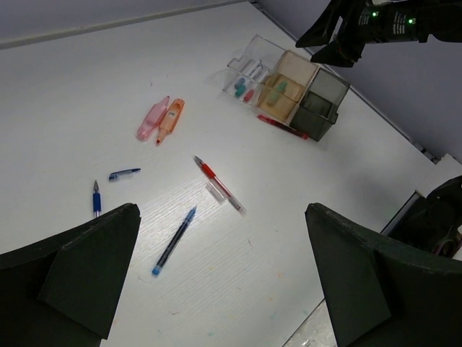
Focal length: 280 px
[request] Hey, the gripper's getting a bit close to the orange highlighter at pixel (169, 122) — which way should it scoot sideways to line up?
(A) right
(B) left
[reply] (B)
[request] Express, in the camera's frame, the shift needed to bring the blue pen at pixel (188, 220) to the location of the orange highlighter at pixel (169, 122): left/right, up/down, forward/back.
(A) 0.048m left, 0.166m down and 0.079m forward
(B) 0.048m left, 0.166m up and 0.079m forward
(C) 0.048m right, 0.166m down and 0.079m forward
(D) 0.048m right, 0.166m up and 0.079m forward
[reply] (B)
